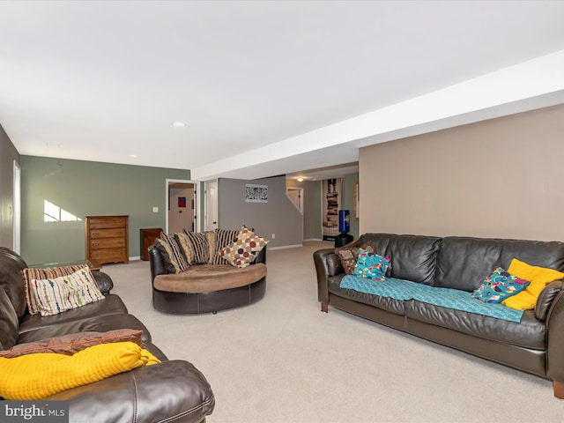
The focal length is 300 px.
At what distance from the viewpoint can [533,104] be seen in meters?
2.54

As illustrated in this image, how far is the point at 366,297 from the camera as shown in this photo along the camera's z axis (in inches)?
119

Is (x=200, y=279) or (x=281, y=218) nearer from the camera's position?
(x=200, y=279)

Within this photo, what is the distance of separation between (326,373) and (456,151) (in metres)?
2.90

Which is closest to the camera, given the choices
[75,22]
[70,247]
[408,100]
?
[75,22]

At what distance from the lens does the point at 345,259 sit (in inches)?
136

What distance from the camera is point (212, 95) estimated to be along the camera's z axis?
294cm

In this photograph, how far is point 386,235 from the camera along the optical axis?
12.3 feet

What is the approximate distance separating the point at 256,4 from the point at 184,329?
9.45ft

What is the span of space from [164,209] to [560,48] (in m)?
7.56

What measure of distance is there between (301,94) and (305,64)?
0.60m

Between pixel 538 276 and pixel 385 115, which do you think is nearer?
pixel 538 276

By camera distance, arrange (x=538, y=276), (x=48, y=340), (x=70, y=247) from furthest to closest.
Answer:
1. (x=70, y=247)
2. (x=538, y=276)
3. (x=48, y=340)

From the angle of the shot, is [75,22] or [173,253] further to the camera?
[173,253]

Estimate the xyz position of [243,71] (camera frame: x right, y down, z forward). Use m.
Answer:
(-0.31, -1.14, 2.45)

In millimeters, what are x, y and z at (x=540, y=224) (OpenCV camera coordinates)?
(2499, 123, 2893)

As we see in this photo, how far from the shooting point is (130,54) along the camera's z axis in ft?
7.04

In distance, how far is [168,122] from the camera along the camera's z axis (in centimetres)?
379

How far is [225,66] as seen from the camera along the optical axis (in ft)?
7.72

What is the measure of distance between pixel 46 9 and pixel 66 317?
199 centimetres

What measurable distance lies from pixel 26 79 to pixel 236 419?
313cm

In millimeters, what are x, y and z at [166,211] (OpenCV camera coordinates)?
(-2986, 11, 7715)

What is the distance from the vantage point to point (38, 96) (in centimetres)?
293
